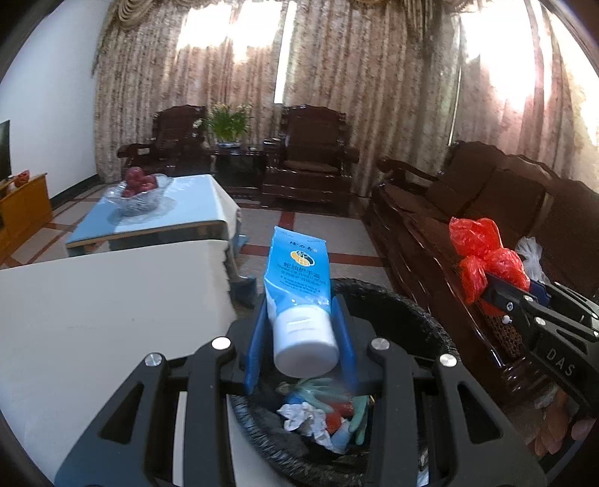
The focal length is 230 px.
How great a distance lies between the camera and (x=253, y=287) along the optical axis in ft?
3.134

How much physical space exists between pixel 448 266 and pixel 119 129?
401.3cm

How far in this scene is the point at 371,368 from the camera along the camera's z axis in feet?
0.215

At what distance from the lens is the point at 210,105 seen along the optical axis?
221.2cm

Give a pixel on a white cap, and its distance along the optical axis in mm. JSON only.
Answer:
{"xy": [305, 342], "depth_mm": 80}

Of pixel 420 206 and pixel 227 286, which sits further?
pixel 420 206

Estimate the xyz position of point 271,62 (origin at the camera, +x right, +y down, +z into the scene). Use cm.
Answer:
(-33.3, -209.0, 199.1)

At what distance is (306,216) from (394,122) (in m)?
1.654

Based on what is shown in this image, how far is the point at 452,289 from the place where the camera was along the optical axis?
0.697 meters

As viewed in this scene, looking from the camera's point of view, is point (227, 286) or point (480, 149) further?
point (480, 149)

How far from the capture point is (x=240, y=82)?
2.099 metres

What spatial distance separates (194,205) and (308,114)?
2038 millimetres

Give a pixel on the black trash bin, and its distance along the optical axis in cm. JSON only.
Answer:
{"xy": [423, 318], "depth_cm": 32.9}

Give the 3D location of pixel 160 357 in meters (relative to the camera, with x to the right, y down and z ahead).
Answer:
(-0.049, 0.039, 0.062)

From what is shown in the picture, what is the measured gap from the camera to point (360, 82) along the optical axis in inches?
82.38

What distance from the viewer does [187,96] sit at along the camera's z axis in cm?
212.9

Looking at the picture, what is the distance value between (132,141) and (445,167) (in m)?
3.814

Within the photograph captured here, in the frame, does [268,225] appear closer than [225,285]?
No

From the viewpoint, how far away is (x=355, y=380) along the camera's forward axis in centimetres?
6.3

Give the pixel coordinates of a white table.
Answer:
(105,299)
